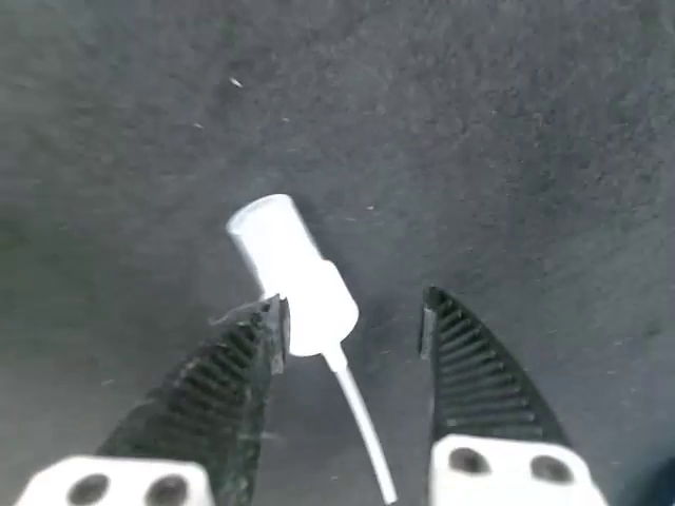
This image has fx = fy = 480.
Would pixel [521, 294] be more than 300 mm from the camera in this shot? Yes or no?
No
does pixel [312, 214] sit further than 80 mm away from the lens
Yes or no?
Yes
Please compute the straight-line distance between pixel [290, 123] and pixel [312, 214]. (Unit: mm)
27 mm
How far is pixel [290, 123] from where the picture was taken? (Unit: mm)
123 mm
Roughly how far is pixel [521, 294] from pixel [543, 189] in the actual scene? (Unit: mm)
40 mm
